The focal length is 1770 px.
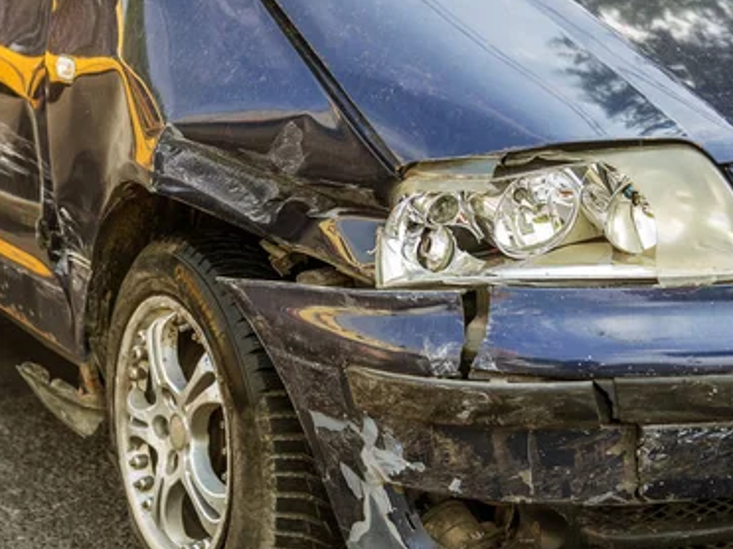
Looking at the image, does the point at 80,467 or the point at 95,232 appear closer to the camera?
the point at 95,232

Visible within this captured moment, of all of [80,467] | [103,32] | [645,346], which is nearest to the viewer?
[645,346]

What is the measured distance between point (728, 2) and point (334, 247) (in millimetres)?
875

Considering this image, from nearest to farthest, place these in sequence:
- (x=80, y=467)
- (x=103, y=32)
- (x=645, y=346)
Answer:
1. (x=645, y=346)
2. (x=103, y=32)
3. (x=80, y=467)

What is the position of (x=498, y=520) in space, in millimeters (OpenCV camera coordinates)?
(217, 405, 2939)

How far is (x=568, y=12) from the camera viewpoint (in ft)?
10.3

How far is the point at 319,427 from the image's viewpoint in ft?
9.82

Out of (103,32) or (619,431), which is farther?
(103,32)

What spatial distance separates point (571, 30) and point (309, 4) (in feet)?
1.54

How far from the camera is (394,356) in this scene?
280cm

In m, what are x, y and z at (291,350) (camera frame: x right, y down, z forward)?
(-0.13, 0.13, 3.00)

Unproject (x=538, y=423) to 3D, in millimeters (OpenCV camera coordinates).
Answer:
(261, 227, 2721)

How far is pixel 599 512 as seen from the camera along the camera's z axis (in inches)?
111

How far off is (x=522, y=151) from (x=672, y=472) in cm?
56

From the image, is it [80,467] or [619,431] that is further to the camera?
[80,467]

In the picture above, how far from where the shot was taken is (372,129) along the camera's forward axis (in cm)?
297

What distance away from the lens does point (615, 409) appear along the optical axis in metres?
2.71

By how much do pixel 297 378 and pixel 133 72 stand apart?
0.84 m

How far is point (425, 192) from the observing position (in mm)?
2896

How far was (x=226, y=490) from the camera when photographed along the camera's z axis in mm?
3419

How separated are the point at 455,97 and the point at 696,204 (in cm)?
43

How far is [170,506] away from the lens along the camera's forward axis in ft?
12.1

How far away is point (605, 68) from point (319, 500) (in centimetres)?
92
